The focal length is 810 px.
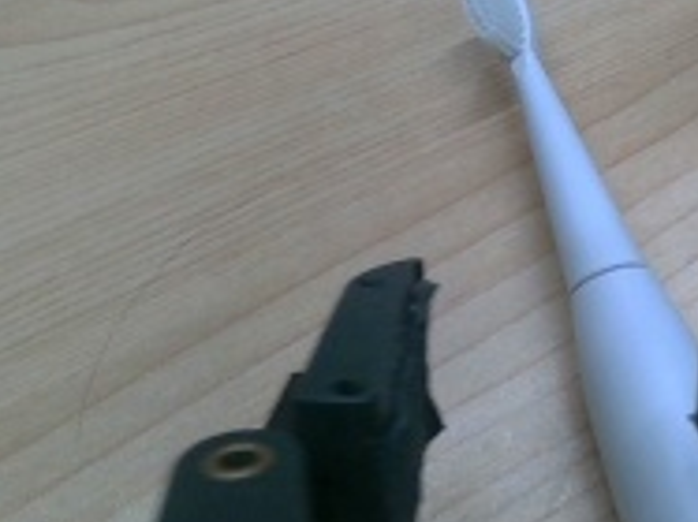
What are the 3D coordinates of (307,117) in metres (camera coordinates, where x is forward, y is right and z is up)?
(0.188, -0.009, 0.032)

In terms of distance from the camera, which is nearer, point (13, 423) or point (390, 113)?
point (13, 423)

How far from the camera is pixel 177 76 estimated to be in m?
0.198

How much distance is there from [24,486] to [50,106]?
0.285ft

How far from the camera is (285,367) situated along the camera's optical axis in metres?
0.160

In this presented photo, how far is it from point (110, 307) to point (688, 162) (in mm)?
125

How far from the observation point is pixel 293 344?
16.2 cm

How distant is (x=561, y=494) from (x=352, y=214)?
7.2cm

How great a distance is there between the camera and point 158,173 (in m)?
0.185

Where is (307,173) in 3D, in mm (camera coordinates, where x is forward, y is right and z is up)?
(180, -8, 19)

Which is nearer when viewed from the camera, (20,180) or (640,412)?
(640,412)

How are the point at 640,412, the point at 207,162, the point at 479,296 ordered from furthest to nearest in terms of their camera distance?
the point at 207,162 → the point at 479,296 → the point at 640,412

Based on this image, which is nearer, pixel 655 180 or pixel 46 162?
pixel 655 180

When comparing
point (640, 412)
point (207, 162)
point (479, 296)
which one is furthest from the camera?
point (207, 162)

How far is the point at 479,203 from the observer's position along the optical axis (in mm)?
172

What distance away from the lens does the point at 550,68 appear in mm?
186

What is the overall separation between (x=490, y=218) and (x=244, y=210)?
52 mm

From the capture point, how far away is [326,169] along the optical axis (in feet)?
0.592

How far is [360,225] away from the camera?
0.567ft

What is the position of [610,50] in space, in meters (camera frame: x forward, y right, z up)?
(0.187, 0.062, 0.050)

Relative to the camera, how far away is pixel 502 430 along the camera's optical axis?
0.486 feet
